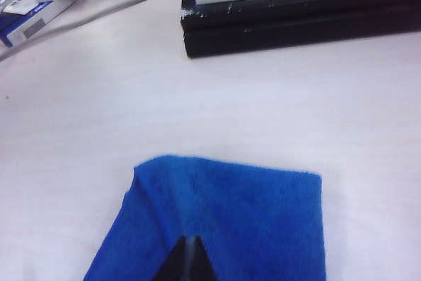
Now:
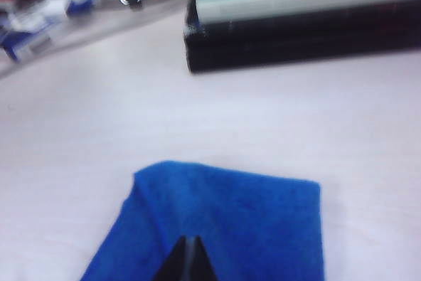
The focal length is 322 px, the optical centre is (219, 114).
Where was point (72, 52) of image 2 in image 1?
[66, 35]
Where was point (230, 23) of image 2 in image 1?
[229, 3]
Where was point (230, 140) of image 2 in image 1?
[229, 129]
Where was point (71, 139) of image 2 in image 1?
[70, 129]
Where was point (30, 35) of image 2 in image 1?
[21, 16]
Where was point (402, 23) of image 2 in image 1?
[407, 1]
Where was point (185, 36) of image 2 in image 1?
[181, 18]
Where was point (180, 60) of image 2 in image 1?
[177, 44]
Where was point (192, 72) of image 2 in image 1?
[190, 56]
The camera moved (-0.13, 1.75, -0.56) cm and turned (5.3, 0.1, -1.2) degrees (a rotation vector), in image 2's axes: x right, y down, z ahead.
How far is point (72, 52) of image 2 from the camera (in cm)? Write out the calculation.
Match in image 1: (66, 35)
Lens distortion: small
Without the rotation = (66, 35) rotated by (-5.3, -0.1, 1.2) degrees = (70, 63)
Parallax in y = 63 - 52 = 11 px
Pixels from centre = 63 - 114 = -51 px
Depth = (focal length * move down - pixels from centre * move ahead) / parallax = (322 * 1.75 - (-51) * (-0.56)) / 11 = (563.5 - 28.56) / 11 = 534.94 / 11 = 48.6 cm
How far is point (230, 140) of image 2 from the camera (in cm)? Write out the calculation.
Match in image 1: (229, 129)
Lens distortion: small
Without the rotation = (229, 129) rotated by (-5.3, -0.1, 1.2) degrees = (228, 159)
Parallax in y = 159 - 140 = 19 px
Pixels from centre = 159 - 114 = 45 px
Depth = (focal length * move down - pixels from centre * move ahead) / parallax = (322 * 1.75 - 45 * (-0.56)) / 19 = (563.5 - (-25.2)) / 19 = 588.7 / 19 = 31.0 cm
